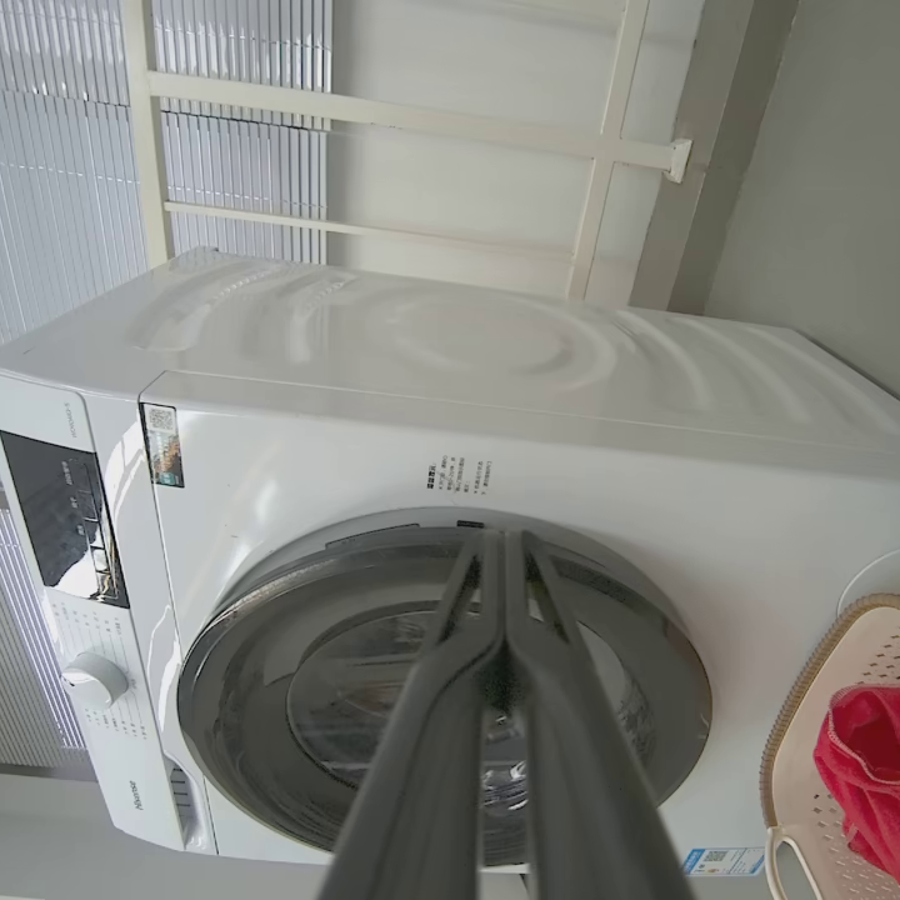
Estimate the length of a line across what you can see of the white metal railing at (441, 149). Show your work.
True size ~ 98.6 cm
Edge pixels: (134, 149), (689, 149)
Size in the image = 689 - 134 = 555 px
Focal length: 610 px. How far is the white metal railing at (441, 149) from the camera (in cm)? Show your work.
Depth = focal length * true size / size in the image = 610 * 98.6 / 555 = 108.4 cm
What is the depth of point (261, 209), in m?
1.188
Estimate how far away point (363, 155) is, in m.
1.144
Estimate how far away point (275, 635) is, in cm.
49.0
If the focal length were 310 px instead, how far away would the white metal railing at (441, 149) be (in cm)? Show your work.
Depth = focal length * true size / size in the image = 310 * 98.6 / 555 = 55.1 cm
